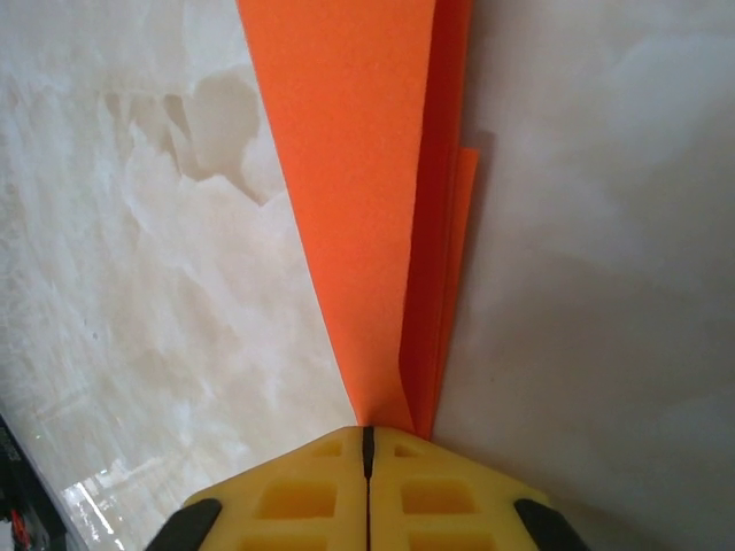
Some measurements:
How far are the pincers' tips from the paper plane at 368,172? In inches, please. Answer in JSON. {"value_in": 2.2}
